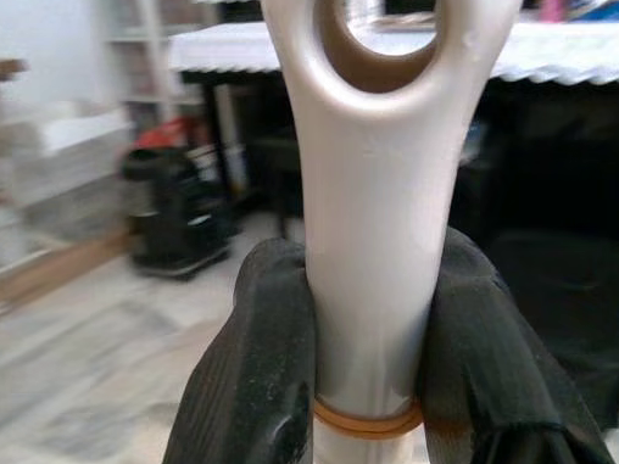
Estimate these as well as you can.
[request] Is the spot at pixel (397,380) further away from the camera than the spot at pixel (497,24)?
[reply] Yes.
[request] I'd like the distance from the camera to the spot at pixel (418,188). A rough figure will do.
[reply] 64 mm.
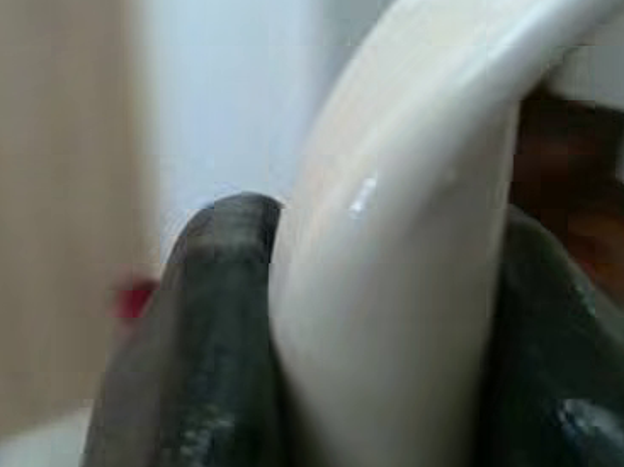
[request] Is the spot at pixel (259,80) further away from the camera than the spot at pixel (303,462)?
[reply] Yes.
[request] I'd like the distance from the camera to the spot at pixel (209,128). A rough figure will do.
[reply] 879 mm.
